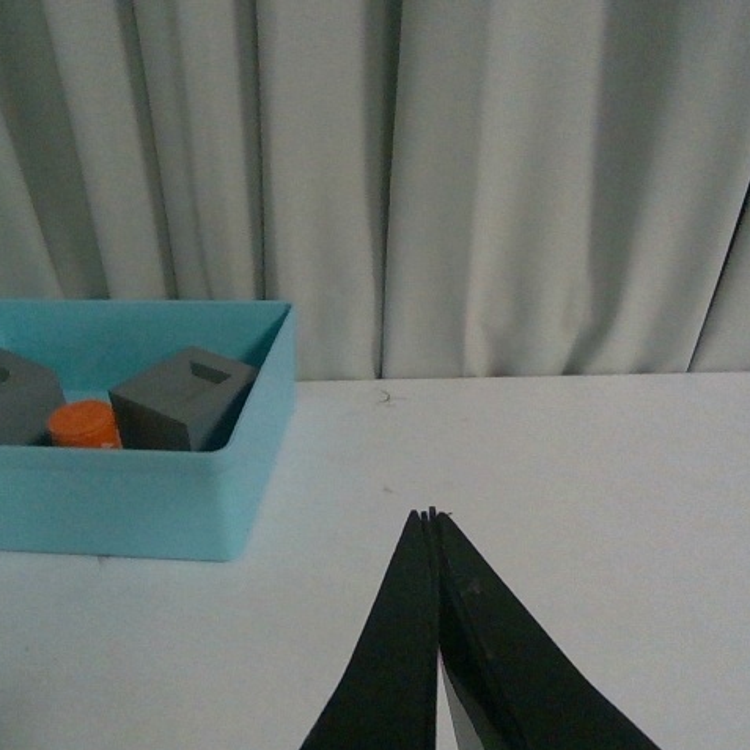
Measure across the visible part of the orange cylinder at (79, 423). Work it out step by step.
Real size ≈ 4.6 cm
Edges: (49, 423), (115, 423)
Apparent size = 115 − 49 = 66 px
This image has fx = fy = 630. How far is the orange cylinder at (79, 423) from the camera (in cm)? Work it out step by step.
Distance = focal length × real size / apparent size = 630 × 4.6 / 66 = 43.9 cm
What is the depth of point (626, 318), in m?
0.610
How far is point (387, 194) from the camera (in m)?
0.550
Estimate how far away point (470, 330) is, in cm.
61.9
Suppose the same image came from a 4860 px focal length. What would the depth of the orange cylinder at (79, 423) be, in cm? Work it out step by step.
Distance = focal length × real size / apparent size = 4860 × 4.6 / 66 = 338.7 cm
